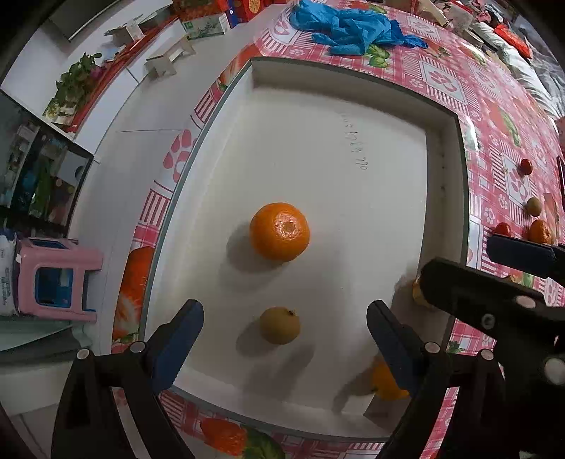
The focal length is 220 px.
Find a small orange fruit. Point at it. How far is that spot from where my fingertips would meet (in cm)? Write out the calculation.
Where the fingertips would meet: at (284, 297), depth: about 13.1 cm
Small orange fruit: at (279, 231), depth: about 12.7 cm
Ahead = object depth - fingertip depth = 12.7 - 13.1 = -0.4 cm
Right of the fingertips: about -0.3 cm
Down from the fingertips: about -4.0 cm
Straight-line distance = sqrt(ahead^2 + right^2 + down^2) = sqrt((-0.4)^2 + (-0.3)^2 + (-4.0)^2) = 4.0 cm
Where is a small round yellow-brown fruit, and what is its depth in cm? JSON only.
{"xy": [279, 324], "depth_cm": 13.0}
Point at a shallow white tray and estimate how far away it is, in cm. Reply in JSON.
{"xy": [369, 158], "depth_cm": 16.4}
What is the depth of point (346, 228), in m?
0.157
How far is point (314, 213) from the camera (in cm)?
16.0
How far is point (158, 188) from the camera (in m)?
0.144
